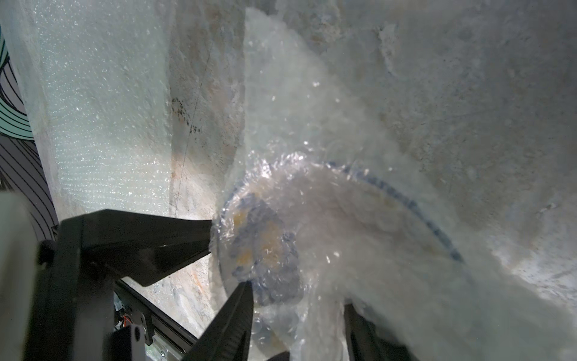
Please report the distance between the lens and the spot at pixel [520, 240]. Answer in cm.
10.3 centimeters
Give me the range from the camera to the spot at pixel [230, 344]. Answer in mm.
68 millimeters
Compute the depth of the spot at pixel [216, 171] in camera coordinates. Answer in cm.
18.6 centimeters
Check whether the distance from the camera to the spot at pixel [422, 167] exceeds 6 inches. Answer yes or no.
no
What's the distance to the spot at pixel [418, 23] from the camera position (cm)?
10.1 centimeters
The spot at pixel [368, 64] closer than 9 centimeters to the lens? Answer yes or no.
no
